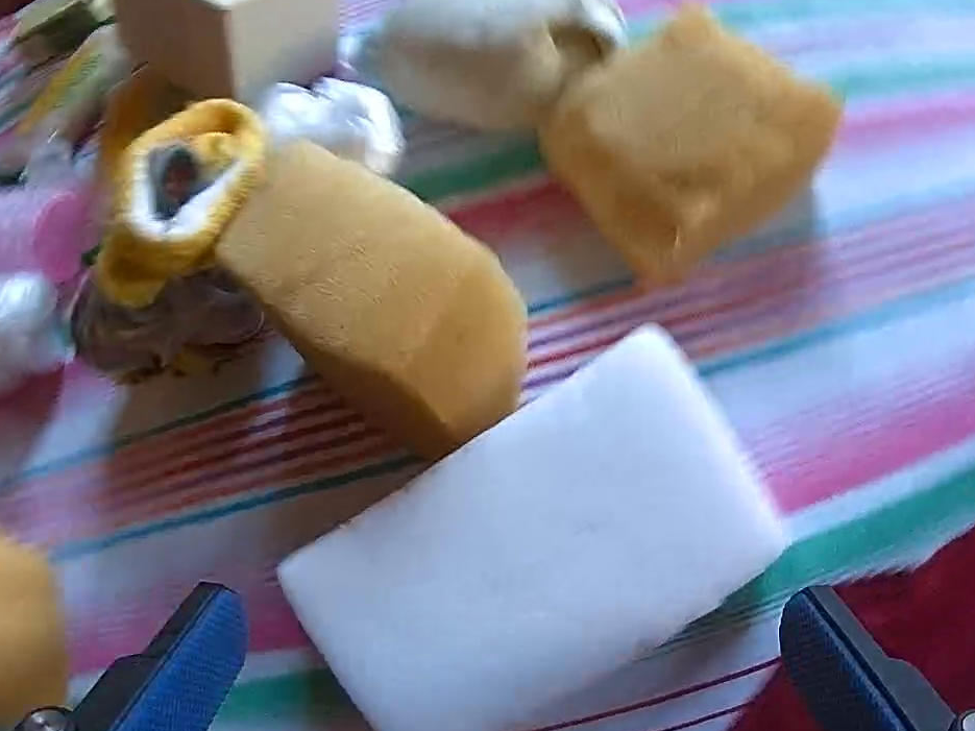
The width across the white block at (558,546) works out to 57 mm.
Relative to the camera, the white block at (558,546) sits at a depth of 129 mm.
